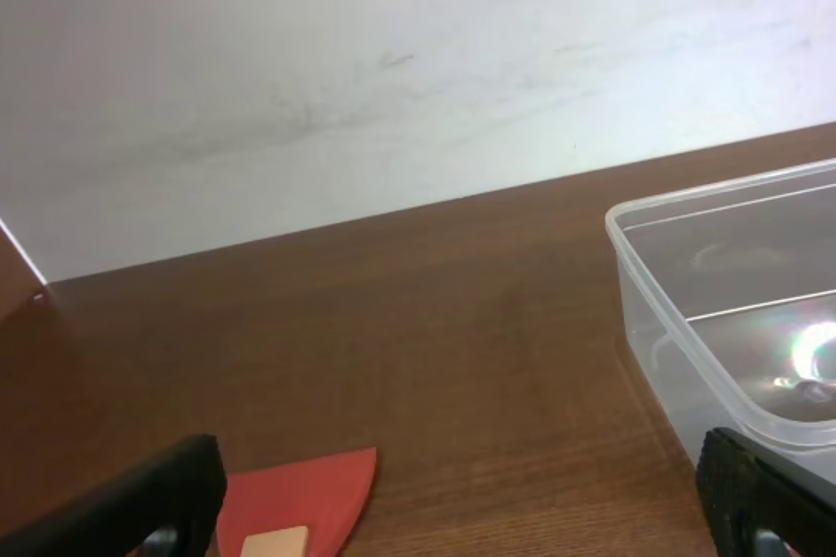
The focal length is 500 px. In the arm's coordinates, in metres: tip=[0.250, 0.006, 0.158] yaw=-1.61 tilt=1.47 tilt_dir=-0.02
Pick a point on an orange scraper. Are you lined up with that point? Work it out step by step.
Orange scraper: pixel (293, 505)
Spot straight below the gripper: below the image
Offset right in the image ≈ -0.126 m
Offset up in the image ≈ 0.107 m
Image right, in the arm's axes = (cos(yaw), sin(yaw)) = (cos(-1.61), sin(-1.61)) = (-0.039, -0.999)
Image up, in the arm's axes = (-sin(yaw), cos(yaw)) = (0.999, -0.039)
Move = offset right · image right + offset up · image up = -0.126 · (-0.039, -0.999) + 0.107 · (0.999, -0.039) = (0.112, 0.122) m
New position = tip + move = (0.250, 0.006) + (0.112, 0.122) = (0.362, 0.128) m
Distance to move = √(0.112² + 0.122²) = 0.166 m
Lined up (within 0.02 m)? 0.166 ≥ 0.02, so no
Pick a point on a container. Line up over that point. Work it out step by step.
Container: pixel (788, 265)
Spot straight below the gripper: below the image
Offset right in the image ≈ 0.198 m
Offset up in the image ≈ 0.228 m
Image right, in the arm's axes = (cos(yaw), sin(yaw)) = (cos(-1.61), sin(-1.61)) = (-0.039, -0.999)
Image up, in the arm's axes = (-sin(yaw), cos(yaw)) = (0.999, -0.039)
Move = offset right · image right + offset up · image up = 0.198 · (-0.039, -0.999) + 0.228 · (0.999, -0.039) = (0.220, -0.207) m
New position = tip + move = (0.250, 0.006) + (0.220, -0.207) = (0.470, -0.201) m
Distance to move = √(0.220² + (-0.207)²) = 0.302 m
Lined up to begin with (within 0.02 m)? 0.302 ≥ 0.02, so no
